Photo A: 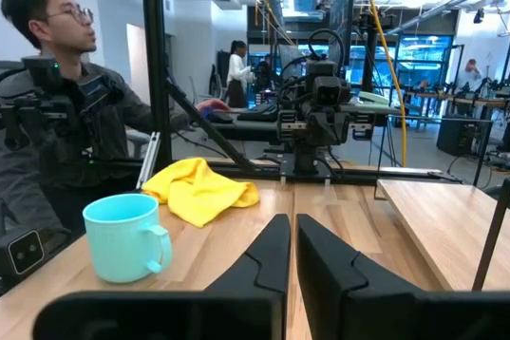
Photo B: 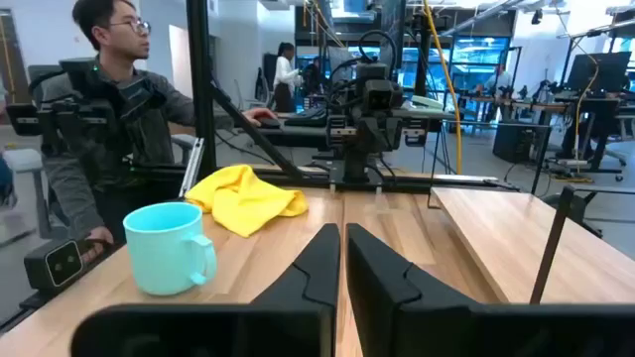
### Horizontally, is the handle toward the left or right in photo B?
left

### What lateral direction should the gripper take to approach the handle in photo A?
left

